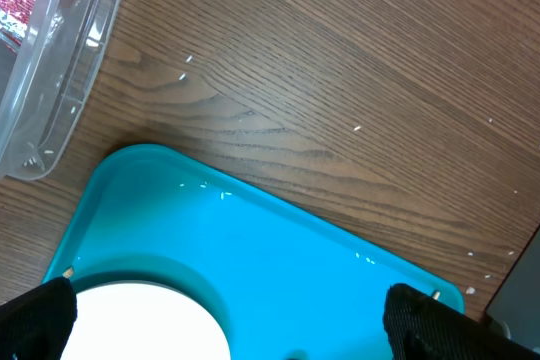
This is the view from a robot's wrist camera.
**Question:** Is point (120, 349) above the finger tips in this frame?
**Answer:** no

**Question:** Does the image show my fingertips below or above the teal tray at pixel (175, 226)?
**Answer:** below

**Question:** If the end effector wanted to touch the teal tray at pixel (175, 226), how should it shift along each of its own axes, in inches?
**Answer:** left by 1.9 / down by 3.5 / forward by 6.6

